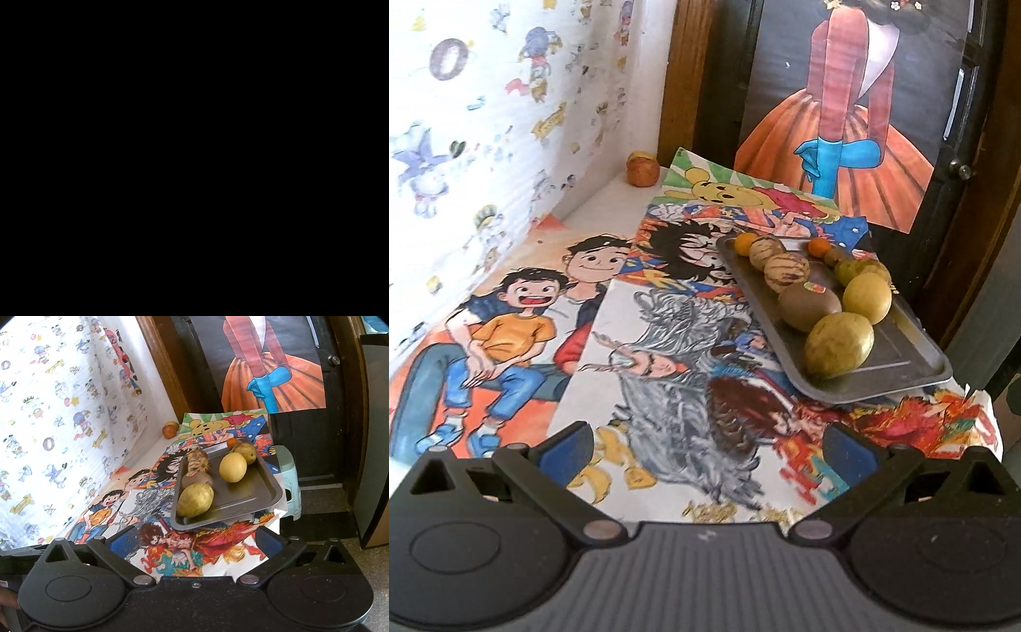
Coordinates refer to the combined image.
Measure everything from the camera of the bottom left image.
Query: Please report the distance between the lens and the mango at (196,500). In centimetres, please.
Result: 29.9
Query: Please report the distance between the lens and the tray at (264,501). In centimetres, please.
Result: 29.0
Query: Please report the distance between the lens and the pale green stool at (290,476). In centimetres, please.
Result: 78.9
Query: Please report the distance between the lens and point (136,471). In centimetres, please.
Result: 59.9
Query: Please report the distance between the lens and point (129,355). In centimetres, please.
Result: 61.3
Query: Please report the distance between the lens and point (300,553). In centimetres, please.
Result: 6.9
